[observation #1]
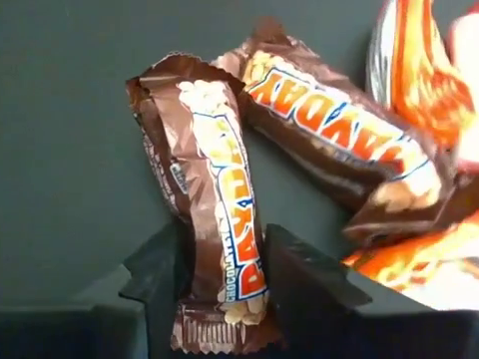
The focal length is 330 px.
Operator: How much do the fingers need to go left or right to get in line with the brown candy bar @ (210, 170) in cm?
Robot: Seen from the wrist camera, the brown candy bar @ (210, 170) is offset from the fingertips by 0.7 centimeters to the left.
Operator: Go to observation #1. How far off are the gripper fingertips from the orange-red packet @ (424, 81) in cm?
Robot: Distance from the fingertips to the orange-red packet @ (424, 81): 8.0 centimeters.
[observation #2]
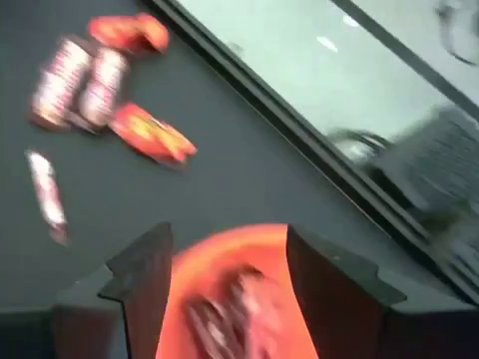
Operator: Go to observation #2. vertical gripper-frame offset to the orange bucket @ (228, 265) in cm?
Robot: From the hand camera's perspective, the orange bucket @ (228, 265) is offset from the gripper centerline by 10.1 centimeters down.
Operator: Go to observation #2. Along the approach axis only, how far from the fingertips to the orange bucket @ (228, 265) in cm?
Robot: Along the tool axis, the orange bucket @ (228, 265) sits beyond the tool tip by 12.8 centimeters.
